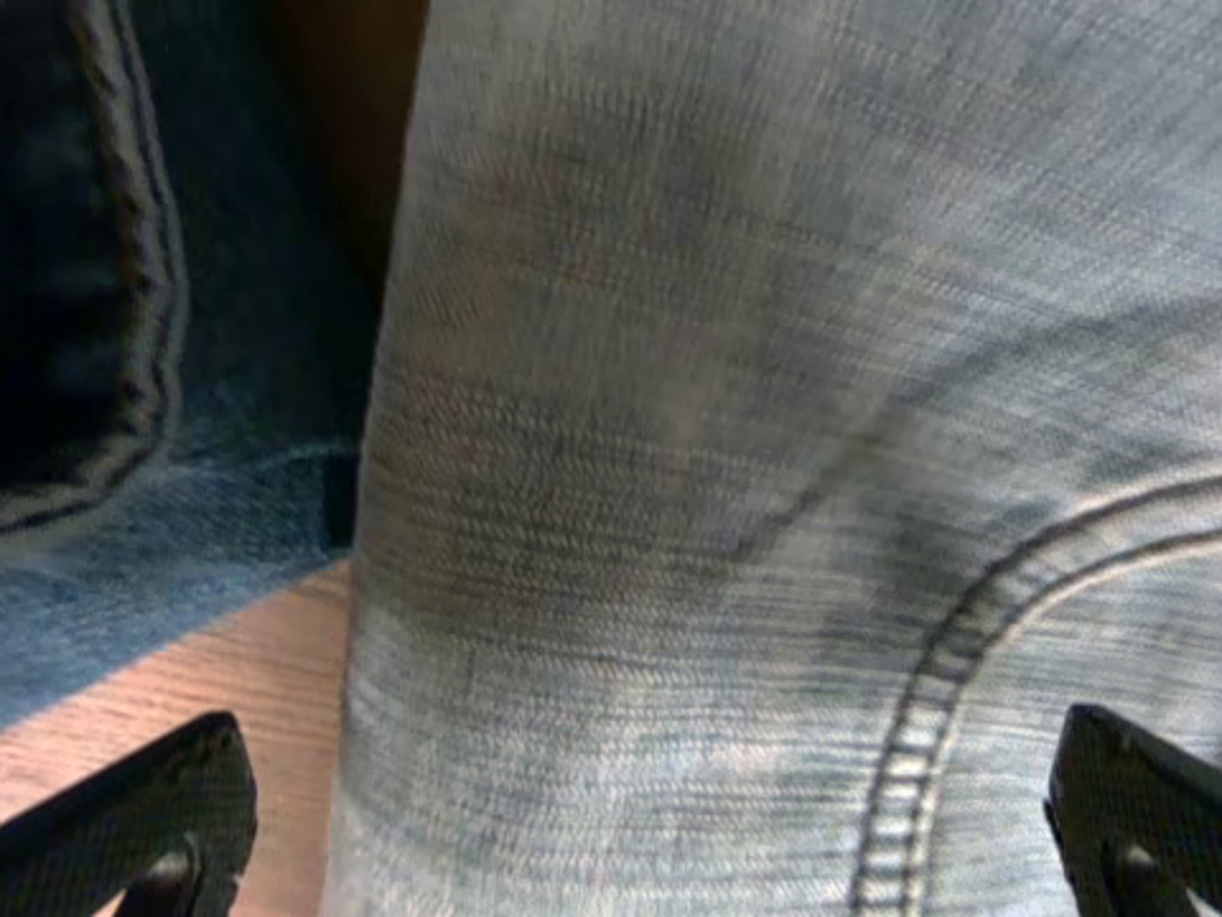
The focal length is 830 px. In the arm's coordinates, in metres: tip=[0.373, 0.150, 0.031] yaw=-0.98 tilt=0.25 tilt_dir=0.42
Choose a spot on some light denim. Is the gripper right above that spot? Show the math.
Light denim: at (920, 419)
Spot straight below the gripper: (651, 752)
Error right in the image ≈ 0.030 m
Error up in the image ≈ 0.039 m
Image right, in the arm's axes = (cos(yaw), sin(yaw)) = (cos(-0.98), sin(-0.98)) = (0.557, -0.830)
Image up, in the arm's axes = (-sin(yaw), cos(yaw)) = (0.830, 0.557)
Move = error right × image right + error up × image up = 0.030 × (0.557, -0.830) + 0.039 × (0.830, 0.557) = (0.049, -0.003) m
New position = tip + move = (0.373, 0.150) + (0.049, -0.003) = (0.422, 0.147) m
Length of the move = √(0.049² + (-0.003)²) = 0.049 m
Lined up (within 0.02 m)? 0.049 ≥ 0.02, so no
